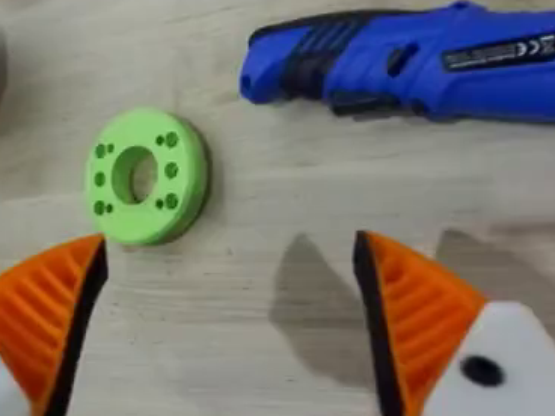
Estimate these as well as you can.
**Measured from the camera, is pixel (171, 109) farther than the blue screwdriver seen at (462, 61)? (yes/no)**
yes

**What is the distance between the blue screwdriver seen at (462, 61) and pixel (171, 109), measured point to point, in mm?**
188 mm

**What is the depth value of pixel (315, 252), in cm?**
31.3 cm

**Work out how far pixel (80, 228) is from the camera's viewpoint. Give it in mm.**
384 mm

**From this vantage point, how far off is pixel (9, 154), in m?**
0.422 m

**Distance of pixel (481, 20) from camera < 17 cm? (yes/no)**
no

